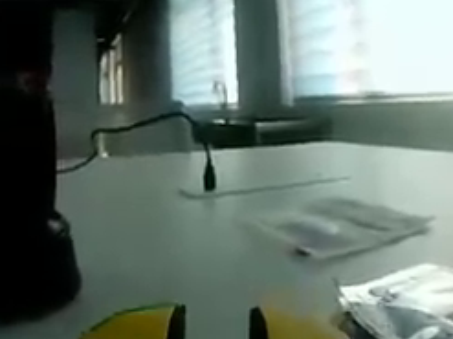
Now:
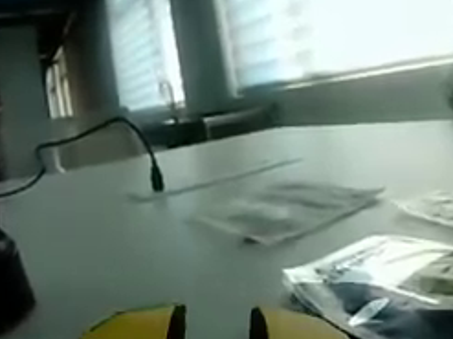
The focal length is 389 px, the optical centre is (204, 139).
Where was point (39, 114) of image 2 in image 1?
[89, 97]
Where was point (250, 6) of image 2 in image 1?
[313, 16]
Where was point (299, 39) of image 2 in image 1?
[360, 55]
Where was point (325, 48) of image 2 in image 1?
[380, 68]
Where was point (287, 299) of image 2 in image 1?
[340, 316]
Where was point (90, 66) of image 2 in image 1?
[146, 56]
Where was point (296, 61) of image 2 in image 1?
[353, 77]
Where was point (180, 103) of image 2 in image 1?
[233, 104]
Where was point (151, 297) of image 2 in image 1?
[201, 297]
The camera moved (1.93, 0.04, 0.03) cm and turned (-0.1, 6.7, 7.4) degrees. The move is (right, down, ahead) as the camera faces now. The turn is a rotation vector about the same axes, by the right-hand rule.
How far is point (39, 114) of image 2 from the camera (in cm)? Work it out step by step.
In image 1: (89, 97)
Lens distortion: too large to triangulate
Estimated depth ≈ 504.3 cm
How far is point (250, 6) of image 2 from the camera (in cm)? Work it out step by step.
In image 1: (313, 16)
Lens distortion: too large to triangulate
Estimated depth ≈ 219.1 cm
